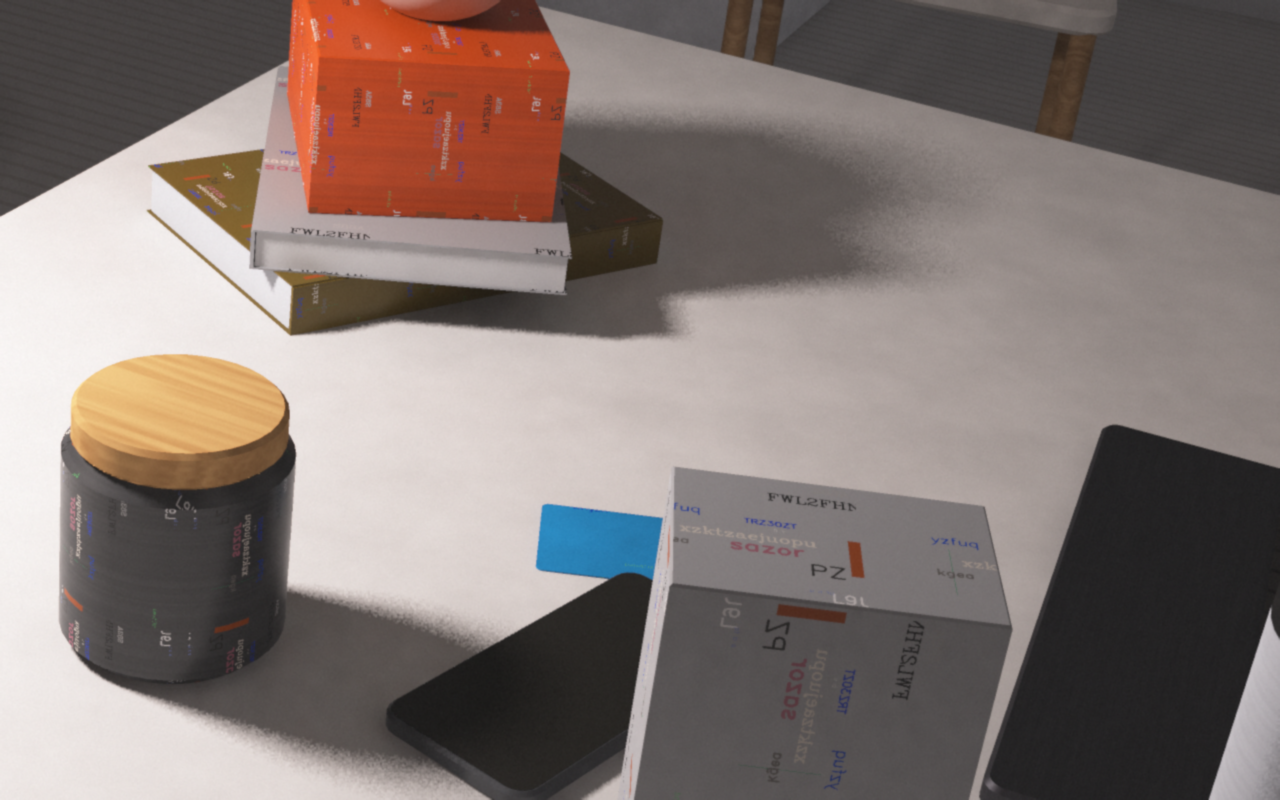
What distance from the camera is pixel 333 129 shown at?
1.071 metres

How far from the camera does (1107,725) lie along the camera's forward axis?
0.856m

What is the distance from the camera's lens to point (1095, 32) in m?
2.397

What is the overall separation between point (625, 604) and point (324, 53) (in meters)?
0.331

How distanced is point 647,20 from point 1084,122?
0.707 m

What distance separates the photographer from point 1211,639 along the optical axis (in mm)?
922

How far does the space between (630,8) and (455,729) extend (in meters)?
2.782

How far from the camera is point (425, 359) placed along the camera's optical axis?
1075 mm

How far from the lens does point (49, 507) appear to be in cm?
91.4

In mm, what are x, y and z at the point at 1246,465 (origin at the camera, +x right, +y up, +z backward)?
(294, -32, -1066)

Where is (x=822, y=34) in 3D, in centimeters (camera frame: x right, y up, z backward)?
(30.5, 61.0, -366.8)

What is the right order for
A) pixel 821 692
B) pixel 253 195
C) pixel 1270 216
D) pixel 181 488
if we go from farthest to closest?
pixel 1270 216 → pixel 253 195 → pixel 181 488 → pixel 821 692

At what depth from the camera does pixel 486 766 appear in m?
0.788

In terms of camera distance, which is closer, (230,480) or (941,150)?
(230,480)

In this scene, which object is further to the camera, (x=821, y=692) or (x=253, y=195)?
(x=253, y=195)

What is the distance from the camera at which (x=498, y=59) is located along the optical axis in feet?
3.545

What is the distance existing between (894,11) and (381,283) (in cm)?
286.4
